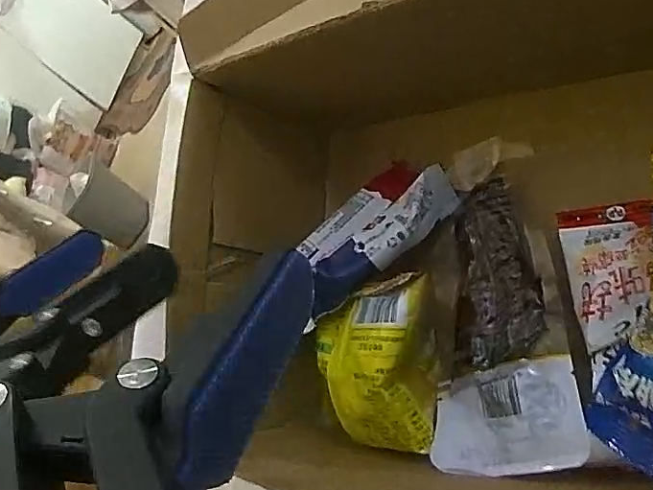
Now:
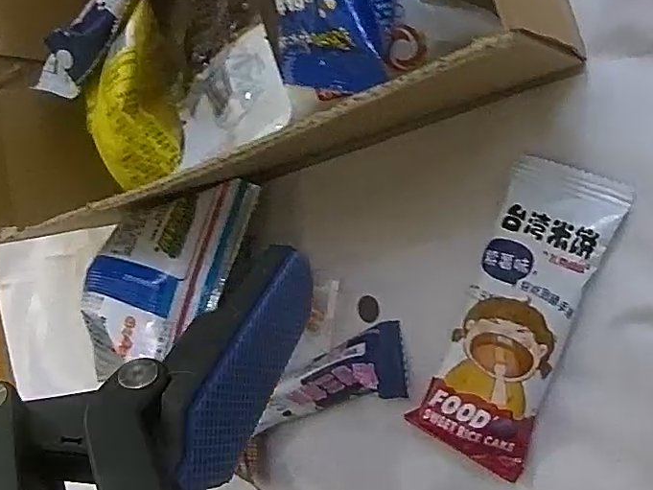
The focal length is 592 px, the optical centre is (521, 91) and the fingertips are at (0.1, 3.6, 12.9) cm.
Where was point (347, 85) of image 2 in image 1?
out of view
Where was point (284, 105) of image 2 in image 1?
[582, 447]
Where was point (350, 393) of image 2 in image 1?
out of view
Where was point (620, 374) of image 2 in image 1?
out of view
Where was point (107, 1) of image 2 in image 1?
[367, 244]
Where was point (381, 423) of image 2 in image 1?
out of view
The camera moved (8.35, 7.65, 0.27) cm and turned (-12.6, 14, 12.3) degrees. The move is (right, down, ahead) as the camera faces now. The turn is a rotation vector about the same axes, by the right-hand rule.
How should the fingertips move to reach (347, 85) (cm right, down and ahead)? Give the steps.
In image 1: out of view, so can't triangulate
Estimated depth ≈ 17.5 cm
Right of the camera ≈ -5.3 cm
Down from the camera ≈ -0.2 cm
From the fingertips = (right, down, depth) − fingertips = (-5.3, -0.2, 17.5) − (0.1, 3.6, 12.9) = (-5.4, -3.8, 4.6) cm
Is that point where the fingertips would close? no
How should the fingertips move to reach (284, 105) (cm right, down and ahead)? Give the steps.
In image 1: (582, 447)
Lens distortion: too large to triangulate
Estimated depth ≈ 20.6 cm
Right of the camera ≈ -8.8 cm
Down from the camera ≈ 0.5 cm
From the fingertips = (right, down, depth) − fingertips = (-8.8, 0.5, 20.6) − (0.1, 3.6, 12.9) = (-8.9, -3.1, 7.7) cm
Is that point where the fingertips would close? no
